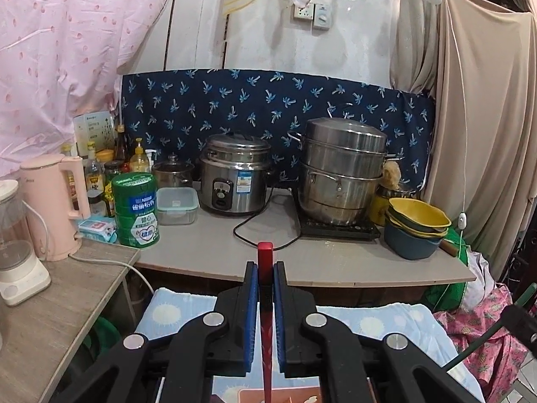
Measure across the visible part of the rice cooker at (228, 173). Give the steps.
Real span ≈ 23.1 cm
Endpoints: (201, 173), (268, 174)
Span in pixels = √((268 − 201)² + (174 − 173)²) = 67 px
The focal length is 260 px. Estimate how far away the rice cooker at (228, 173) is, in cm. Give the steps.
Depth = focal length × real span ÷ span in pixels = 260 × 23.1 ÷ 67 = 89.6 cm
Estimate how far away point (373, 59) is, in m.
1.051
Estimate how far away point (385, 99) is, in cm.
101.0
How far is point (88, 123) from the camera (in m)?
0.833
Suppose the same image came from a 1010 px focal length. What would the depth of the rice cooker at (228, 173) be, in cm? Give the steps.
Depth = focal length × real span ÷ span in pixels = 1010 × 23.1 ÷ 67 = 348.2 cm
